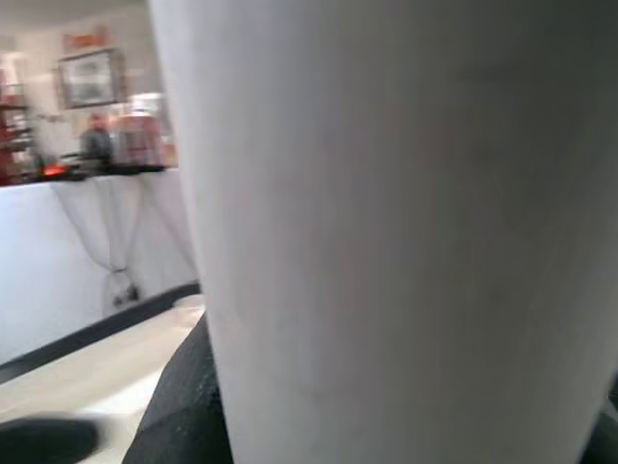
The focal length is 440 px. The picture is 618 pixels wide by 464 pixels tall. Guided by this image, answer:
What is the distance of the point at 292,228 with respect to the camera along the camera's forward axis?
0.048 metres

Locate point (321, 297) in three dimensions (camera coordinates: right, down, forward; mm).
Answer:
(2, 8, 51)

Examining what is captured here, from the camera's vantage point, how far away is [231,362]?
6.1cm

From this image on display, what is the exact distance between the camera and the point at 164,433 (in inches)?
2.35

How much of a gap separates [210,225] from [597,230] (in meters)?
0.044

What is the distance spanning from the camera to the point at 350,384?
0.054 m

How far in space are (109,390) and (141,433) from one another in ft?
1.149

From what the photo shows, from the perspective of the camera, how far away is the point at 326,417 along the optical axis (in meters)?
0.058

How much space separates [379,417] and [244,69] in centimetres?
4.4

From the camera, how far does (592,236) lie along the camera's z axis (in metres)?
0.046

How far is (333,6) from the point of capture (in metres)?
0.039

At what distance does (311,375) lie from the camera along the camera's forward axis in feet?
0.182

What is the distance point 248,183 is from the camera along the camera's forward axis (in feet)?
0.159

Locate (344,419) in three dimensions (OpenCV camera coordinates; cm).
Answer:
(0.5, 2.4, 5.7)

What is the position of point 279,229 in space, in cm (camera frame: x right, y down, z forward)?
(-0.3, 0.0, 4.9)

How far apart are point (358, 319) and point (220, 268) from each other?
0.019 metres

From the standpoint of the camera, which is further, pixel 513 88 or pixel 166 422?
pixel 166 422

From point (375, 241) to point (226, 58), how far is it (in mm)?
25
